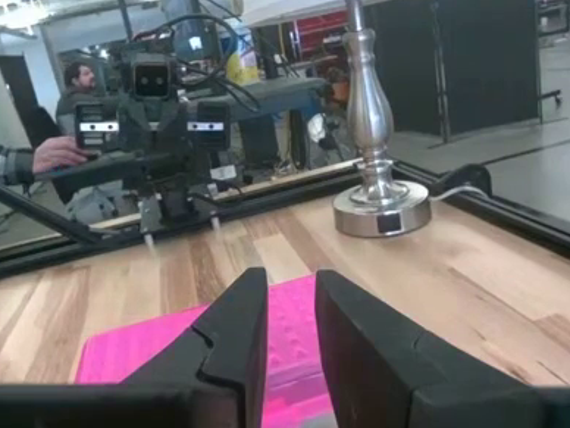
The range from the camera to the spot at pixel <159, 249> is 704mm.
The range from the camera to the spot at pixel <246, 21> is 536mm.
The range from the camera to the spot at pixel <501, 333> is 398mm.
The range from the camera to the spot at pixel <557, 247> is 499mm.
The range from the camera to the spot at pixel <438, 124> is 4224mm.
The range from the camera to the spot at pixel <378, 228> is 608mm.
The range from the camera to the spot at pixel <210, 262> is 630mm.
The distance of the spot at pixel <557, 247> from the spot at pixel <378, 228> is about 191mm.
